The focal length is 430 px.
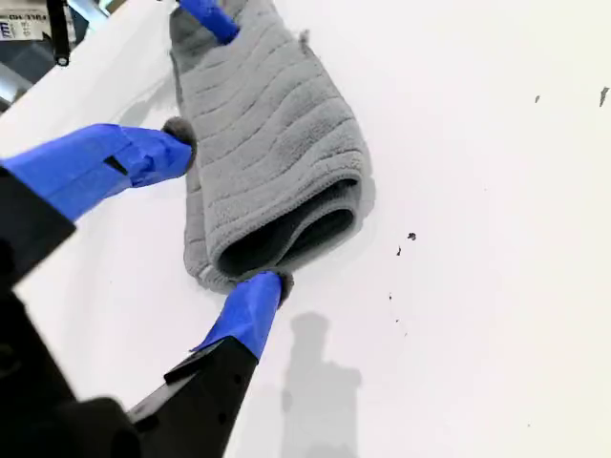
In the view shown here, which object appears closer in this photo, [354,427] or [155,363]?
[354,427]

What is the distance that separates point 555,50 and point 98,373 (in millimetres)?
252

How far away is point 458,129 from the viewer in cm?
17.0

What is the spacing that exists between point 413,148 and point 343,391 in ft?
0.322

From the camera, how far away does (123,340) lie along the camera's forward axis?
221mm

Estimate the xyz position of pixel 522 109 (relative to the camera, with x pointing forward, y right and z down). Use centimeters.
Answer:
(16.0, 7.9, -4.4)

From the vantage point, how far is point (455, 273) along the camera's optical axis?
144 millimetres

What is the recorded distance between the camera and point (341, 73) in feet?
0.732

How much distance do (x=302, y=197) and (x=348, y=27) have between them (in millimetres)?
128

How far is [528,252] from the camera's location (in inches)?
5.32

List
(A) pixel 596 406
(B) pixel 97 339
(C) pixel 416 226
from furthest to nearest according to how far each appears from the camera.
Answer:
(B) pixel 97 339 > (C) pixel 416 226 > (A) pixel 596 406

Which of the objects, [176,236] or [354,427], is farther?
[176,236]

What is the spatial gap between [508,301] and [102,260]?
227 mm

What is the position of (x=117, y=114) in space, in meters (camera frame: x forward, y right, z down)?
(0.354, -0.156, -0.093)

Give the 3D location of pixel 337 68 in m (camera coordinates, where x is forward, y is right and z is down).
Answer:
(0.227, 0.015, -0.084)

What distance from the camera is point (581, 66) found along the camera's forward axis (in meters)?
0.157

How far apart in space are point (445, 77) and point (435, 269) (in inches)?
3.50

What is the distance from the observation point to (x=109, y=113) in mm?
364

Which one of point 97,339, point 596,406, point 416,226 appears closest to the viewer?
point 596,406

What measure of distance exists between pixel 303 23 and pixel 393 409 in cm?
22.3

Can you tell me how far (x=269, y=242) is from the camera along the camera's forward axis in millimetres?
174

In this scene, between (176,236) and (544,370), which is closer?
(544,370)

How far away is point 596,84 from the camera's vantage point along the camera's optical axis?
15.1 centimetres
